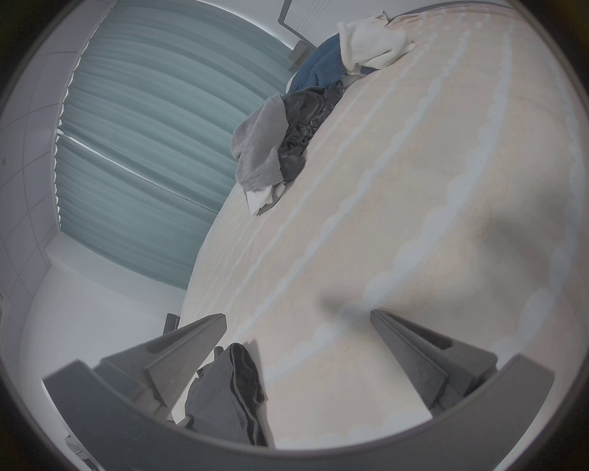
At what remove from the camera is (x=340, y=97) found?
27.0 centimetres

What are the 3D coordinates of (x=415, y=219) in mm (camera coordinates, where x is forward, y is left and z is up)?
(89, -80, 11)

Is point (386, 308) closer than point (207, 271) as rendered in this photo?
Yes

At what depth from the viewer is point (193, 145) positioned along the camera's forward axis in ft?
3.828

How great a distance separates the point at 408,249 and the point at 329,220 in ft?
0.270

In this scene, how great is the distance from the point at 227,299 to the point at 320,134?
37.6 cm

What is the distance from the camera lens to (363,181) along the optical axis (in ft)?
0.461

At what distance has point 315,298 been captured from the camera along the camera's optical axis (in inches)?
5.19

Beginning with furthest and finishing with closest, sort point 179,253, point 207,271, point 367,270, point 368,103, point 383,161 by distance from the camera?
point 179,253, point 207,271, point 368,103, point 383,161, point 367,270

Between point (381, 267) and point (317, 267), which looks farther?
point (317, 267)

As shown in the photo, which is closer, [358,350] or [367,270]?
[358,350]

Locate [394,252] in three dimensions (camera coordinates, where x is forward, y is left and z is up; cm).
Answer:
(9.4, -6.6, -1.1)

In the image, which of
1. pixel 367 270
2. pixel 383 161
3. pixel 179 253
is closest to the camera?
pixel 367 270

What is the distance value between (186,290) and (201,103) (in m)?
2.621

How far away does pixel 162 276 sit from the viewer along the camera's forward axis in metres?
1.975

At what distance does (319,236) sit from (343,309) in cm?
7.5

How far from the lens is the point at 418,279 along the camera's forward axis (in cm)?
7.6

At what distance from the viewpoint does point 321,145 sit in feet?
0.796

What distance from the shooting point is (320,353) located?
4.09 inches

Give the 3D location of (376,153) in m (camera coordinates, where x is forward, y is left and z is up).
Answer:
(0.138, -0.083, 0.083)

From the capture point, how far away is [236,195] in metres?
0.789

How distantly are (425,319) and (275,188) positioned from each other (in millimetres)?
265

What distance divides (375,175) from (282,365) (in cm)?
19.7
